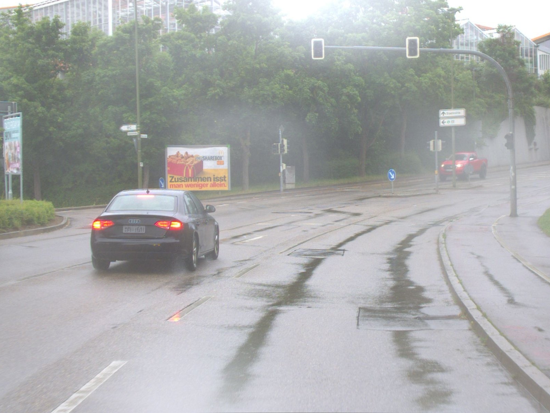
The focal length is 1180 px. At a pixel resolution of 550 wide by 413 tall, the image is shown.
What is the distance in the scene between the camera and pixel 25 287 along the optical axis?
1695cm

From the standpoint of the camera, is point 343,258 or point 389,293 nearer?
point 389,293

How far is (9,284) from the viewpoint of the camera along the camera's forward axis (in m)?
17.3

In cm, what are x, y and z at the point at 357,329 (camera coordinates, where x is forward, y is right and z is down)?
(1250, 87, 130)

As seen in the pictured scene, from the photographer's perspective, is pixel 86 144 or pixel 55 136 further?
pixel 86 144

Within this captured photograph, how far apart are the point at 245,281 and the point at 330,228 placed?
656 inches

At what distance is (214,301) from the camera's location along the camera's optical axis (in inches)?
605

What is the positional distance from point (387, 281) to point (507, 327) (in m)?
6.65

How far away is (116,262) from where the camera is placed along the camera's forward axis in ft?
64.4

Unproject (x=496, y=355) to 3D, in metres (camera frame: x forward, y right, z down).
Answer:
(10.75, 2.02, 1.36)

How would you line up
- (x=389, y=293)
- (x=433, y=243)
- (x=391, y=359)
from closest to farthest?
(x=391, y=359)
(x=389, y=293)
(x=433, y=243)

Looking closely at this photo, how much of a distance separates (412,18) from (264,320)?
67.0m

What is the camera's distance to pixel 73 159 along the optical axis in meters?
69.5

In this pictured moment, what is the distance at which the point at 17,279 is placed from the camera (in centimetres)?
1812

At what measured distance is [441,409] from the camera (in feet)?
26.8

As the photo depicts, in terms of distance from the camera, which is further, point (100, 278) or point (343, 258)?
point (343, 258)

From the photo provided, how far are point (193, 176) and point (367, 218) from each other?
1145 inches

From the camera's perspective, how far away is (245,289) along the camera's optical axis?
56.5 ft

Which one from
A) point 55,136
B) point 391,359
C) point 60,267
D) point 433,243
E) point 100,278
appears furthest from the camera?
point 55,136

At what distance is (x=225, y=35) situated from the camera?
2757 inches

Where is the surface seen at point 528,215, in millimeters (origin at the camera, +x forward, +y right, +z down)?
(39999, 8626, 287)

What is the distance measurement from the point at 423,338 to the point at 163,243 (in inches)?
311

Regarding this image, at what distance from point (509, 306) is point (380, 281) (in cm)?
479
